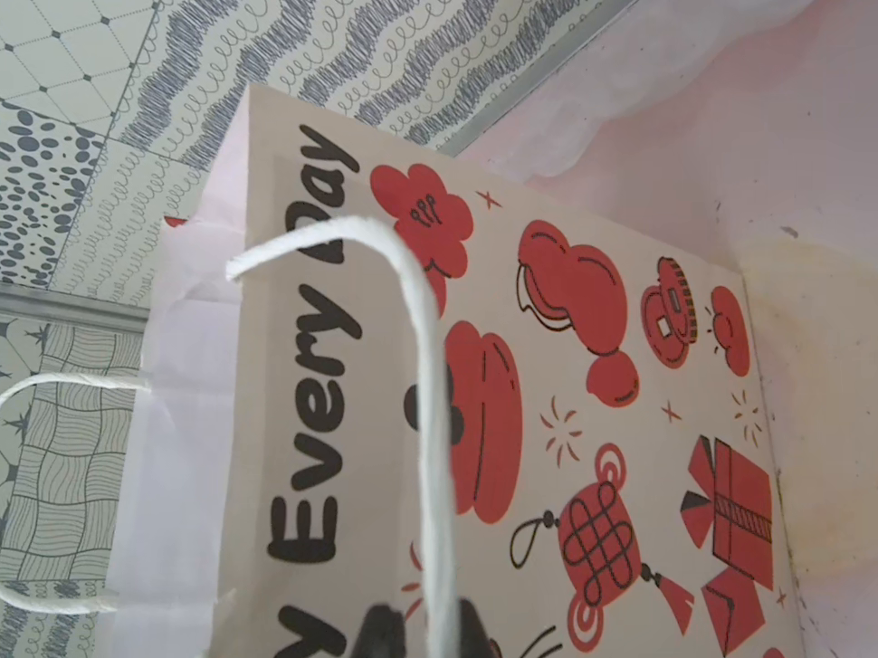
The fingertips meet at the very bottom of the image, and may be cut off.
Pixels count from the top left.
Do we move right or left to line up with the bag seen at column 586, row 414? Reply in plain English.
I'm going with right.

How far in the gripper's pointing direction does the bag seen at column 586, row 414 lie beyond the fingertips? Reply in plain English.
Still 4.2 inches.

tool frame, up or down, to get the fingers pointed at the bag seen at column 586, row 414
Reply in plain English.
Shift down.

